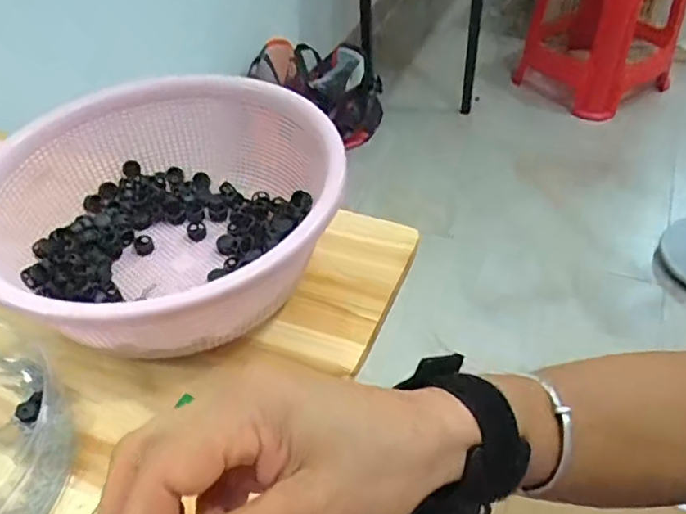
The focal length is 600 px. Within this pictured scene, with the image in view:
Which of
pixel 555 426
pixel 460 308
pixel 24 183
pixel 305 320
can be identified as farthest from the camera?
pixel 460 308

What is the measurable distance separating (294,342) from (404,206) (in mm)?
1713

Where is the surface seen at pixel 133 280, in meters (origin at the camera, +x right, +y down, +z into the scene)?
(-0.175, 0.020, 0.497)

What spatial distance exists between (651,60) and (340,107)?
1.063 m

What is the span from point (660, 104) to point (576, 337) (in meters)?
1.352

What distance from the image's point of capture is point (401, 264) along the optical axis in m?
0.511

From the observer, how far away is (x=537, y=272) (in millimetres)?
1674

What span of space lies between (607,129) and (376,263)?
2.170 m

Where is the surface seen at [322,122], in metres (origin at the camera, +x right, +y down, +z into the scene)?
(-0.017, -0.108, 0.488)

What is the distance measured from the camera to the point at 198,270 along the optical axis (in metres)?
0.506

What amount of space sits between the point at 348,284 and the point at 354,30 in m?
1.810

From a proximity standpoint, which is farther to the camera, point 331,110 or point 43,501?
point 331,110

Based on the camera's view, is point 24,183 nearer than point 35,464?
No

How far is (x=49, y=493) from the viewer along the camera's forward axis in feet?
1.207

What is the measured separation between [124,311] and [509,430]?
0.226m

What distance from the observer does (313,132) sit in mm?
497

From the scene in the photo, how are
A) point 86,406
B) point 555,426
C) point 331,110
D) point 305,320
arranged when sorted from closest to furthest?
point 555,426, point 86,406, point 305,320, point 331,110

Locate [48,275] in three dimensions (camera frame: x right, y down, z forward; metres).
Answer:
(-0.236, 0.015, 0.472)

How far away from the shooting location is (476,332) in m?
1.389

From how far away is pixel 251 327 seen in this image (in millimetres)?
439

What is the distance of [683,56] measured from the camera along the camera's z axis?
2176 mm

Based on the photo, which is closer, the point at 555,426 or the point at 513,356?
the point at 555,426

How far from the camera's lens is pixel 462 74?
7.037 ft
